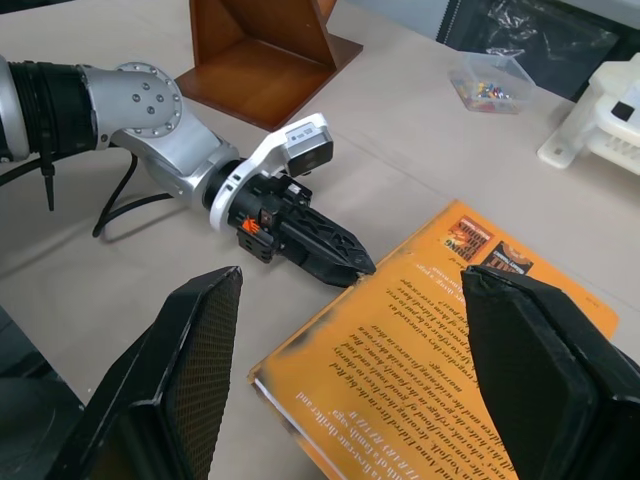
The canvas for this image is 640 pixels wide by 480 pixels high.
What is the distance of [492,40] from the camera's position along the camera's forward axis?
0.979 metres

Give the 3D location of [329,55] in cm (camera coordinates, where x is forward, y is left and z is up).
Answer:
(55.5, -2.3, 26.5)

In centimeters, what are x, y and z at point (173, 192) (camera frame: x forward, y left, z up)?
(33.6, 12.0, 4.2)

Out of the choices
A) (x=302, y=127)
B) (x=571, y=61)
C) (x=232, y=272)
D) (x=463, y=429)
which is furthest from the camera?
(x=571, y=61)

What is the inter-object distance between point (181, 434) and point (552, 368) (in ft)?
0.201

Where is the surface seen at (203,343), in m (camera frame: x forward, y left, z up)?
(0.074, 0.021, -0.019)

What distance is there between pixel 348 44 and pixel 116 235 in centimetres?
51.6

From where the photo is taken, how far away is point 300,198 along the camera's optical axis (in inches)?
12.31

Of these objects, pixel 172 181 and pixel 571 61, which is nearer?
pixel 172 181

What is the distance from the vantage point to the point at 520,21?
0.935 meters

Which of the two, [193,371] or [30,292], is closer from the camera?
[193,371]

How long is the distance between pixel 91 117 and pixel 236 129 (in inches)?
8.98

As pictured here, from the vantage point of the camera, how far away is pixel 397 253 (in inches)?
12.80

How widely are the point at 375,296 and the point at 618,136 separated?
1.199 feet

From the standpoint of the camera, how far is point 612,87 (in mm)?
489

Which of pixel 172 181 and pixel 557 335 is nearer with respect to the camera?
pixel 557 335

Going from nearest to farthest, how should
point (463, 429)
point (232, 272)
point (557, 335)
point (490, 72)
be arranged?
point (557, 335) < point (232, 272) < point (463, 429) < point (490, 72)

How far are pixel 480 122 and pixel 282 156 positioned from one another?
1.284ft

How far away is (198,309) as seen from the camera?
76 millimetres

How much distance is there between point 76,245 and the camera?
35.4 centimetres

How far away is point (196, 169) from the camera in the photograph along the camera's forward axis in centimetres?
31.6

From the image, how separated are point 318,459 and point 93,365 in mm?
186

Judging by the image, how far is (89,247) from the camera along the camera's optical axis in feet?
1.160
